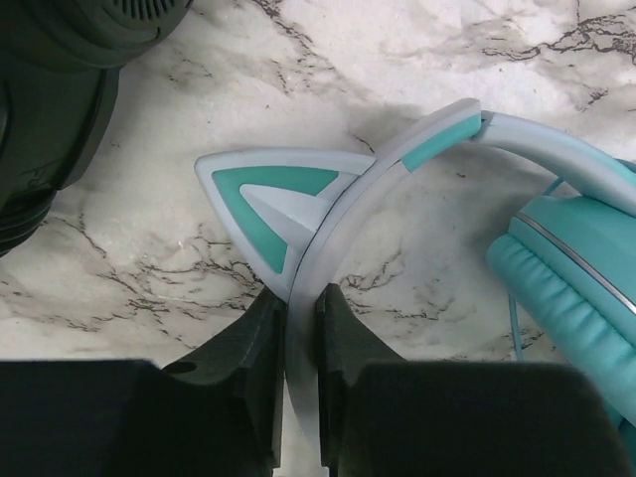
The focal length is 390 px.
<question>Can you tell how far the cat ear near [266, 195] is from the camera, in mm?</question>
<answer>118 millimetres</answer>
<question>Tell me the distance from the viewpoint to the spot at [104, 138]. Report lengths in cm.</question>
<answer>13.0 centimetres</answer>
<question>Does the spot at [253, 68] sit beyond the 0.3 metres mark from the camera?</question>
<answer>nope</answer>
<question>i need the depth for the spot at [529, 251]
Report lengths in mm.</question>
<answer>116 millimetres</answer>
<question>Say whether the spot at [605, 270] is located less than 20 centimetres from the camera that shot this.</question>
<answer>yep</answer>
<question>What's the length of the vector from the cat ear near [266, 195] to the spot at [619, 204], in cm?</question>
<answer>10.0 centimetres</answer>
